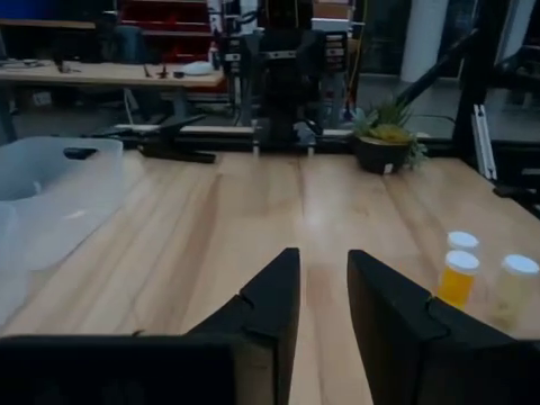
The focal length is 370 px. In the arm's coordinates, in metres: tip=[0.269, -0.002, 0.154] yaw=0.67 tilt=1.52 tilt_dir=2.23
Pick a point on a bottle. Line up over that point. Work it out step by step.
Bottle: at (462, 262)
Going straight down, the gripper lands: below the picture
Gap right in the picture ≈ 0.135 m
Gap up in the picture ≈ 0.169 m
Picture right, in the arm's axes = (cos(yaw), sin(yaw)) = (cos(0.67), sin(0.67)) = (0.784, 0.621)
Picture up, in the arm's axes = (-sin(yaw), cos(yaw)) = (-0.621, 0.784)
Move = gap right * picture right + gap up * picture up = 0.135 * (0.784, 0.621) + 0.169 * (-0.621, 0.784) = (0.001, 0.216) m
Target = tip + move = (0.269, -0.002) + (0.001, 0.216) = (0.270, 0.214) m
Distance to move = sqrt(0.001^2 + 0.216^2) = 0.216 m
Lined up before the move (within 0.02 m)? 0.216 >= 0.02, so no
